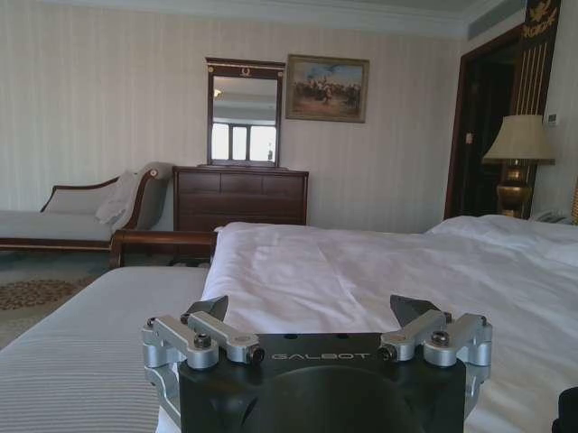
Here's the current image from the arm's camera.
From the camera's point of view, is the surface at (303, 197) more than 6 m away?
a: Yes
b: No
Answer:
b
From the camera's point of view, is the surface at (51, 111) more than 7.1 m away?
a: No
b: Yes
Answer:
a
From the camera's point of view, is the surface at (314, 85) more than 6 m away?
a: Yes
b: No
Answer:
b
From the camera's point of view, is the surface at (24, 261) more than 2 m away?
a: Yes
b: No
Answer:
a
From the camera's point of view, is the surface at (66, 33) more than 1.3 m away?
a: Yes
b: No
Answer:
a
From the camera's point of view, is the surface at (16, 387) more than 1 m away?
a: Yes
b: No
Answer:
b
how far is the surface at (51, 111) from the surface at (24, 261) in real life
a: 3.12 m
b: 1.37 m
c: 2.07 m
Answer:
b
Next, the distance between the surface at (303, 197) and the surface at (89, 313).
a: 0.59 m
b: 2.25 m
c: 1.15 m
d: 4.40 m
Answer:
b
